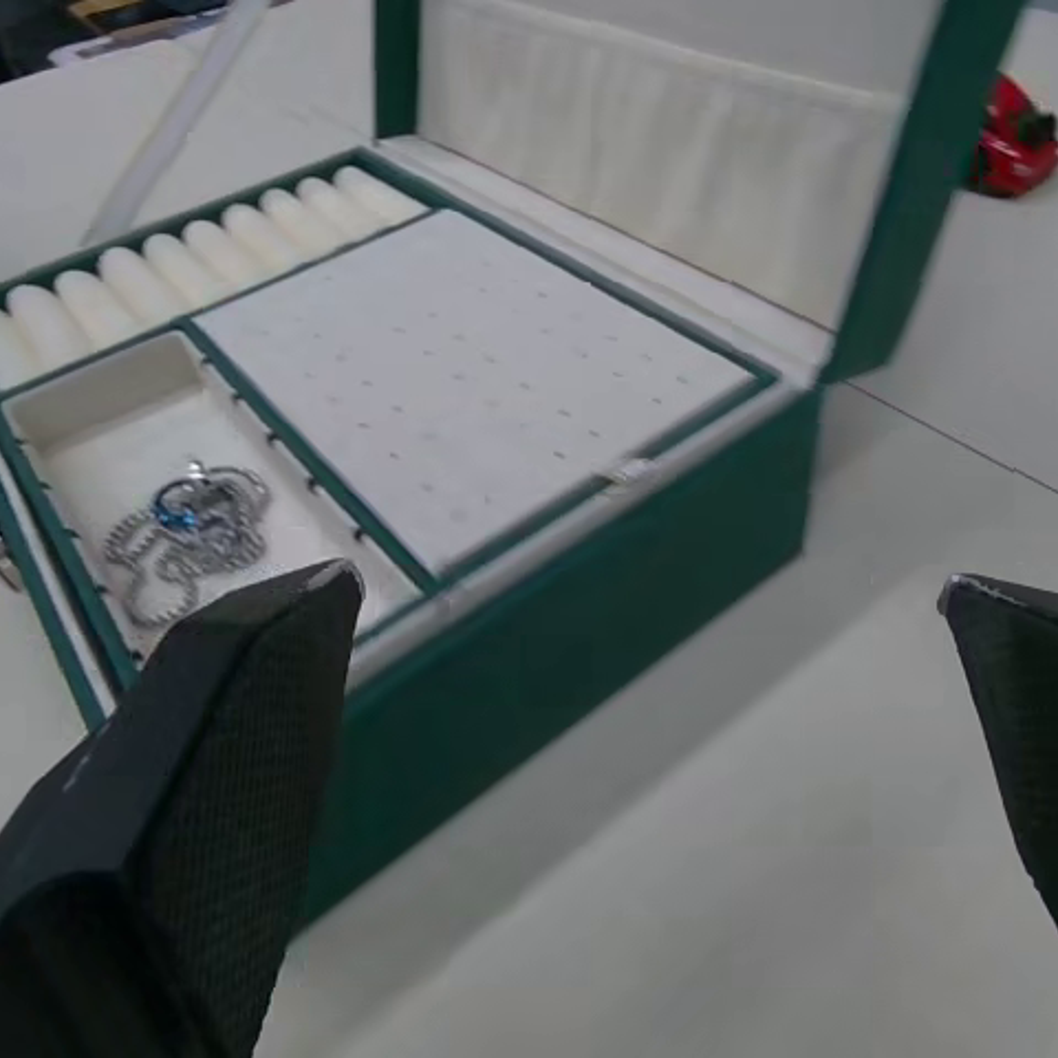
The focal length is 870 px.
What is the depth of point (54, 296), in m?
0.275
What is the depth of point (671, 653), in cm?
23.1
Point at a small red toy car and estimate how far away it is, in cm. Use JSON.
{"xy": [1019, 148], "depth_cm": 36.9}
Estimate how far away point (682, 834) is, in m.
0.199
